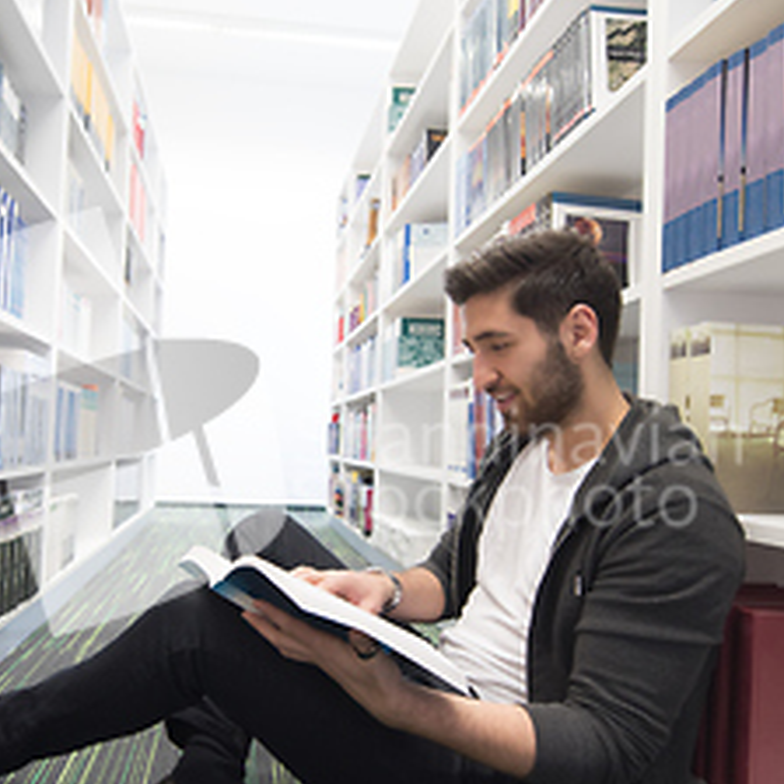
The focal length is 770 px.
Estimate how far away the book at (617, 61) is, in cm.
150.7
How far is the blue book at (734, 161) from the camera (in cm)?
104.4
